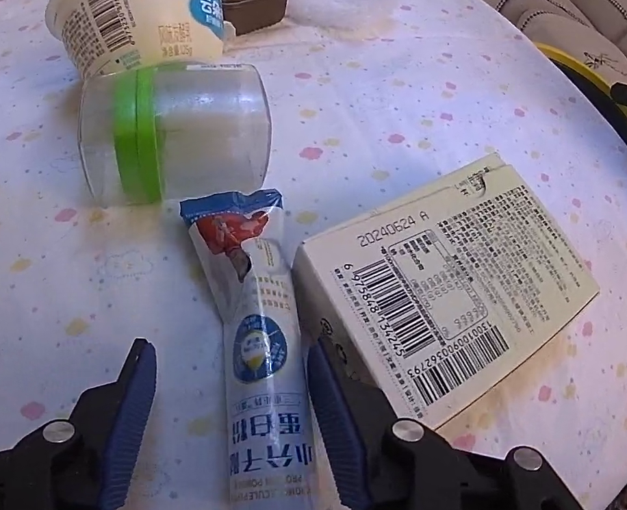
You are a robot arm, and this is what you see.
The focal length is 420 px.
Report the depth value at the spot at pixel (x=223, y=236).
141 mm
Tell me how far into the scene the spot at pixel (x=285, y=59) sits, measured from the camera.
242 mm
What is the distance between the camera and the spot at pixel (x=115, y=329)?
138 mm
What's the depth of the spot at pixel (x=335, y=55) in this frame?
255 mm
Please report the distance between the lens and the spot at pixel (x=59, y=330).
132 mm
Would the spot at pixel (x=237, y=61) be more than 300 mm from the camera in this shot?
nope
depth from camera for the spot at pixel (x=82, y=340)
133 mm
